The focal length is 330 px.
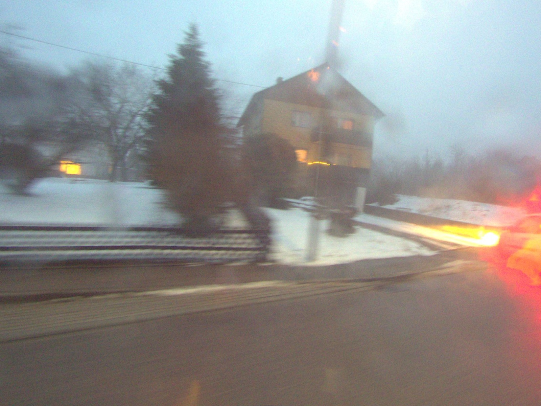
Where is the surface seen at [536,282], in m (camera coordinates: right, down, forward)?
(5.94, 1.70, 7.47)

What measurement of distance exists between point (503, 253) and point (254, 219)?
7.19 meters

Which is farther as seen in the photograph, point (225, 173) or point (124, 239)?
point (225, 173)

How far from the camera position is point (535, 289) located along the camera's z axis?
20.6 ft

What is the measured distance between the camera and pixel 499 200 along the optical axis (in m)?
19.8

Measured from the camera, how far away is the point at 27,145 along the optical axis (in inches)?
393

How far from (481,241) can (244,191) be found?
1009cm

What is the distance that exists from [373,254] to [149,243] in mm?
5604

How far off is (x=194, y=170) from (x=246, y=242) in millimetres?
1990

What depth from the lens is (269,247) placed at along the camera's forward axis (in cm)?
749

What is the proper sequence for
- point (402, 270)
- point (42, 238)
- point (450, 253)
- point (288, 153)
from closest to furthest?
1. point (42, 238)
2. point (402, 270)
3. point (450, 253)
4. point (288, 153)

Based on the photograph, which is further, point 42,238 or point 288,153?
point 288,153

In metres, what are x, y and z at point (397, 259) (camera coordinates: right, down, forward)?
(3.31, 1.41, 8.70)

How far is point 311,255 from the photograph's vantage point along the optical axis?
766 cm

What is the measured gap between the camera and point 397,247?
9.86 metres

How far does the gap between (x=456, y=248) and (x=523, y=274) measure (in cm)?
346

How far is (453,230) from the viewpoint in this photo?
15.4 m

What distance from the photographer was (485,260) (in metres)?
9.09

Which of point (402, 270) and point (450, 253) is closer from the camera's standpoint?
point (402, 270)

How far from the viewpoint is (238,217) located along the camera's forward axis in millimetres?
10209

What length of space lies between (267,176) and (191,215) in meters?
5.86

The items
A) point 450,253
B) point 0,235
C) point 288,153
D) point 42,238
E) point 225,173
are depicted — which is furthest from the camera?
point 288,153

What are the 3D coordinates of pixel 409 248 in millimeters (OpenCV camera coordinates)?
(4136, 1301, 9914)
